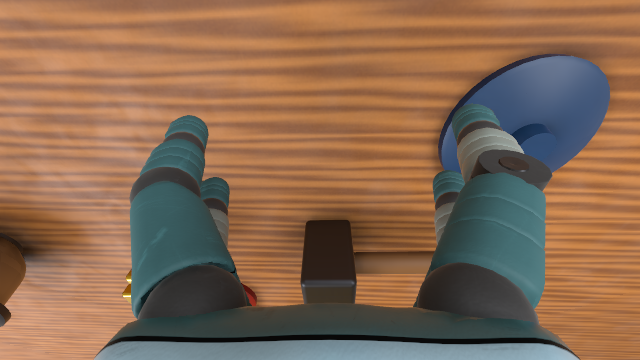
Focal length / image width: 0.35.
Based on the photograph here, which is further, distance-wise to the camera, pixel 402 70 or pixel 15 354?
pixel 15 354

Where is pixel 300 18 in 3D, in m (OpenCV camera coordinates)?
(-0.011, -0.094, 0.139)

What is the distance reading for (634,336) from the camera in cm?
39.4

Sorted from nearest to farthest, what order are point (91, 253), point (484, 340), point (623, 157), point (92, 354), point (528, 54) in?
point (484, 340) < point (528, 54) < point (623, 157) < point (91, 253) < point (92, 354)

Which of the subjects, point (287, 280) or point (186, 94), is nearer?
point (186, 94)

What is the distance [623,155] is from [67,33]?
1.318ft

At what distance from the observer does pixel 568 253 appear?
266mm

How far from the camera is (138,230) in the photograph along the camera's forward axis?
0.06 m

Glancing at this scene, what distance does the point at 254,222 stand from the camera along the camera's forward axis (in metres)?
0.24

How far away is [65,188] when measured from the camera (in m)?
0.22

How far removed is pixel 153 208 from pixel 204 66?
13.0 centimetres

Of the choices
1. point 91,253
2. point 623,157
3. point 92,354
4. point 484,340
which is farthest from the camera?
point 92,354

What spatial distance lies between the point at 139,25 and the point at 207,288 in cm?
17.3

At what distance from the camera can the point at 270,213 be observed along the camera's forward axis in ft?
0.78

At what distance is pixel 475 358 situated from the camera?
30 mm

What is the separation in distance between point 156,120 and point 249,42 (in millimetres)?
94

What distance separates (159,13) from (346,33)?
0.11 metres

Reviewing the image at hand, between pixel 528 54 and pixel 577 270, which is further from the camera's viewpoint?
pixel 577 270

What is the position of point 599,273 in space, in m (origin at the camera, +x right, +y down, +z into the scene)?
(0.335, 0.112, 0.288)

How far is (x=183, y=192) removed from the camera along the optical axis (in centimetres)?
6.7

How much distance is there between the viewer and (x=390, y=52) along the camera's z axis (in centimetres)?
14.9

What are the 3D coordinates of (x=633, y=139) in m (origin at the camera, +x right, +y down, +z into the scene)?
(0.236, -0.031, 0.181)

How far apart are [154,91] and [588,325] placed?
639mm
